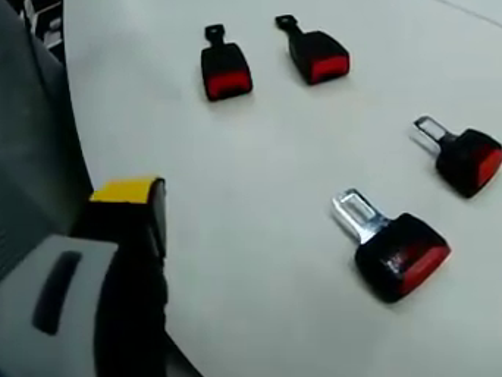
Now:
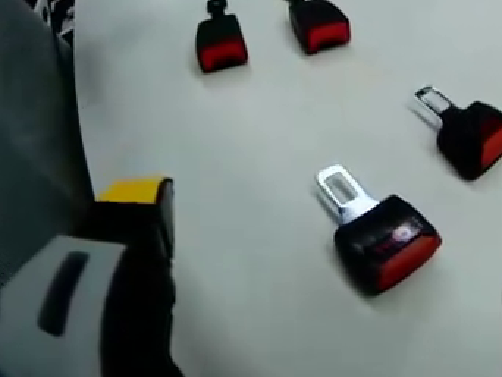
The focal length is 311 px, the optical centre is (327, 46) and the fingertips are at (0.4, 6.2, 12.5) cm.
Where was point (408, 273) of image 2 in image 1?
[422, 280]
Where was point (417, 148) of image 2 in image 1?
[418, 172]
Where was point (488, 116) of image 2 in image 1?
[480, 142]
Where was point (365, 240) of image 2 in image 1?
[386, 254]
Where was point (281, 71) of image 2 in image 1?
[284, 100]
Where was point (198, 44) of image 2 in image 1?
[204, 73]
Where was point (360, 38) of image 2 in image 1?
[357, 69]
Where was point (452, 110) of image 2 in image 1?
[448, 137]
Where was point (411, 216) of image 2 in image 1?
[424, 230]
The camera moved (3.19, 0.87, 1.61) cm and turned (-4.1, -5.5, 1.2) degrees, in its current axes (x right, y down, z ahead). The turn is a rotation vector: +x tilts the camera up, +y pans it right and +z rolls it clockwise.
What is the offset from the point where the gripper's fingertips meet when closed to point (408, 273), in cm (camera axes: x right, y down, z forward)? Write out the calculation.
Same point in image 1: (422, 280)
Lens distortion: too large to triangulate
Depth ≈ 13.1 cm
Right of the camera ≈ 4.4 cm
Down from the camera ≈ 12.3 cm
Offset = (right, down, depth) - fingertips = (4.4, 12.3, 13.1) - (0.4, 6.2, 12.5) = (4.0, 6.1, 0.6) cm
If I closed now, would that point be between the fingertips? no
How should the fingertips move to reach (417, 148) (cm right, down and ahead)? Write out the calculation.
Same point in image 1: (418, 172)
Lens distortion: too large to triangulate
Depth ≈ 21.4 cm
Right of the camera ≈ 6.6 cm
Down from the camera ≈ 7.5 cm
Offset = (right, down, depth) - fingertips = (6.6, 7.5, 21.4) - (0.4, 6.2, 12.5) = (6.2, 1.3, 8.9) cm
If I closed now, would that point be between the fingertips? no
